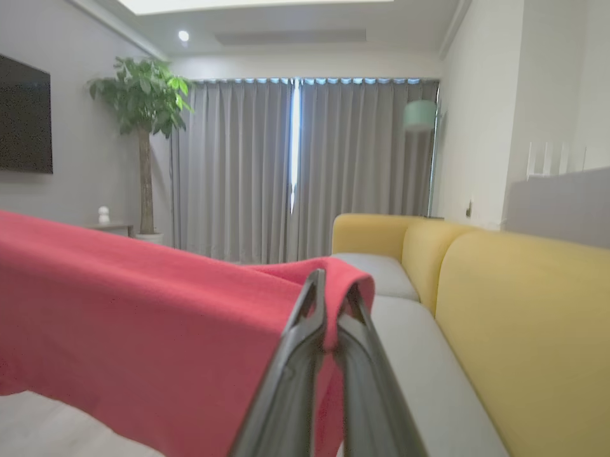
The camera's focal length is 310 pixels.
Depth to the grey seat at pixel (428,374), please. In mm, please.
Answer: It's about 688mm away.
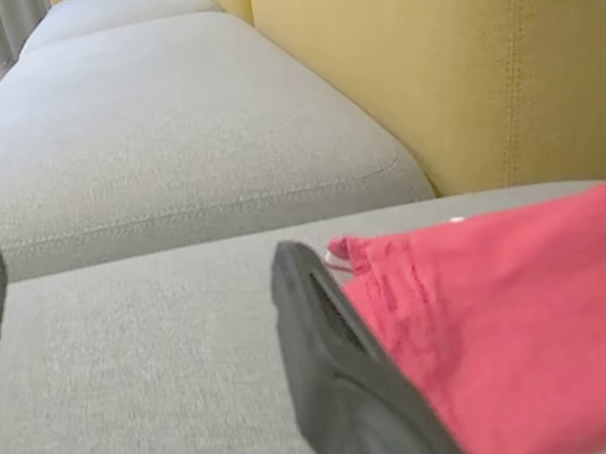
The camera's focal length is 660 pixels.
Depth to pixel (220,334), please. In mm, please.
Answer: It's about 336mm away.
